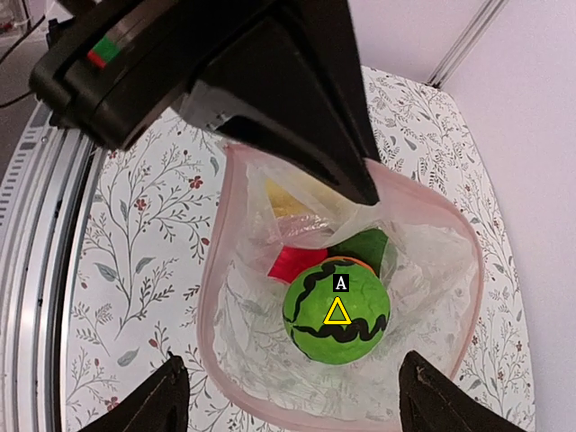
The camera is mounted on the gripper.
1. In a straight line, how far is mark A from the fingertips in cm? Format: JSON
{"answer_cm": 10.2}
